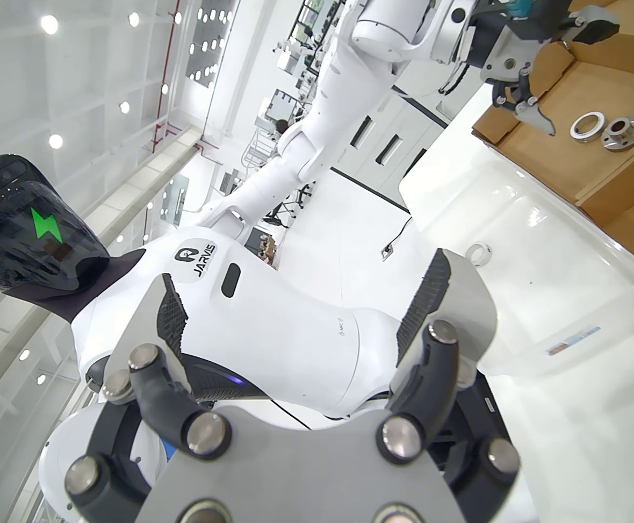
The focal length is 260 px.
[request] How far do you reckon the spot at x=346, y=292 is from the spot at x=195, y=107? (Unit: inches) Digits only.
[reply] 170.9
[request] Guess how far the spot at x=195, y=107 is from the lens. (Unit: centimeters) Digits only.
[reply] 442.8
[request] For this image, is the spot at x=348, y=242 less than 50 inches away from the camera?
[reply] no
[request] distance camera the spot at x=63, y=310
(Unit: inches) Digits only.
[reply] 15.0
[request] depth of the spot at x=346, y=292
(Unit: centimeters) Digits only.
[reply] 252.3
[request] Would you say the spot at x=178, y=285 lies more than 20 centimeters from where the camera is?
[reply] yes
